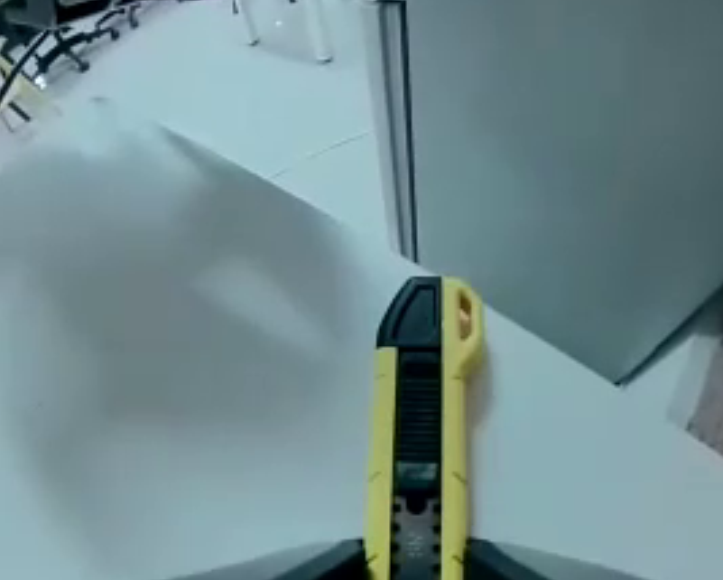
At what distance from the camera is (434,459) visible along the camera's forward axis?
4.06 inches

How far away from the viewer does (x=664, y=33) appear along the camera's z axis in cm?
28.4

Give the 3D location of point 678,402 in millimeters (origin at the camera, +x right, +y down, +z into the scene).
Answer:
(469, 158, 481)

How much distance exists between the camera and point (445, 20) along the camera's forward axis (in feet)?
1.414

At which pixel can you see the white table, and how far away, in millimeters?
[101, 388], 146 millimeters

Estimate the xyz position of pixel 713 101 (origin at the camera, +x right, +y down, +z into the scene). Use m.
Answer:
(0.322, -0.193, 0.290)

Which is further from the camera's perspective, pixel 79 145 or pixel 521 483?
pixel 79 145

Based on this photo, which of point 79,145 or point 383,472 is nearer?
point 383,472

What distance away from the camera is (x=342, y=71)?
1679mm

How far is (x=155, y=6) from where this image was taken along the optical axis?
289.6 centimetres

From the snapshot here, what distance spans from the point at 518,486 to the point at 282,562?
0.244 ft

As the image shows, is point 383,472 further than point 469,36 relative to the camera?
No

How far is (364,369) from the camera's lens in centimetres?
13.6

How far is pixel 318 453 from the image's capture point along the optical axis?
12.2 cm

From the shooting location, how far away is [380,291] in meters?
0.152

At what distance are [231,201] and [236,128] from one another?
1.579 metres

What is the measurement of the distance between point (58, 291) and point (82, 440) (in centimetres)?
8.0

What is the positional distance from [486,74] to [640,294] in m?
0.383

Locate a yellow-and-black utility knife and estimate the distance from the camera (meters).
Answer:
[423,470], 0.102 meters
